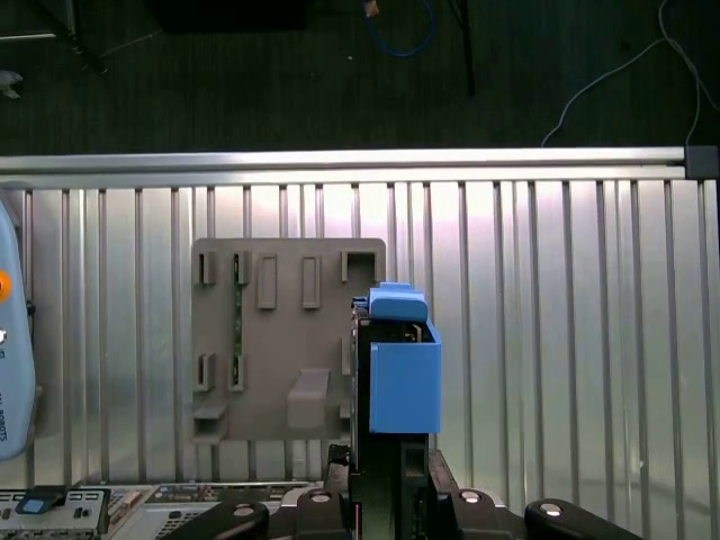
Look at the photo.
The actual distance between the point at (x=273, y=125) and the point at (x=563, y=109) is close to 0.9 metres.
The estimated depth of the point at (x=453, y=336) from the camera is 0.5 metres.
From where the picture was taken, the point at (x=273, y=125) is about 1.3 metres away.
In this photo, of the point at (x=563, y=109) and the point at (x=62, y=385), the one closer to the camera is the point at (x=62, y=385).
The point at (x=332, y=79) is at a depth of 1.3 metres.
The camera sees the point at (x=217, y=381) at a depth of 0.5 metres.
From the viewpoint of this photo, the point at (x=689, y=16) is 1.4 metres away.
